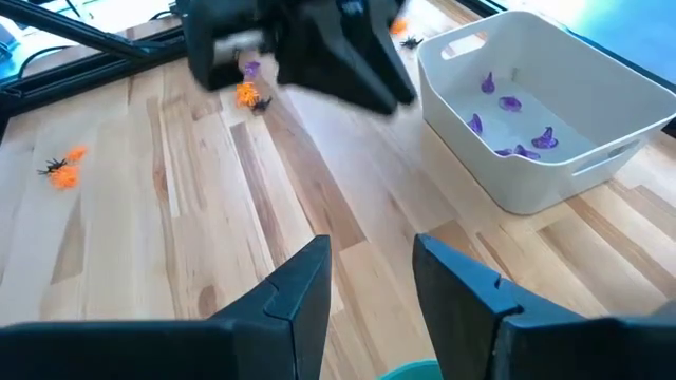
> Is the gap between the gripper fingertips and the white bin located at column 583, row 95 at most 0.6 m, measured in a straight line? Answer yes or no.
Yes
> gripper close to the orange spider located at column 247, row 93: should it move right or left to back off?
Right
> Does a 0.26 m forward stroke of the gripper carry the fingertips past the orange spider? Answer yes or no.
No
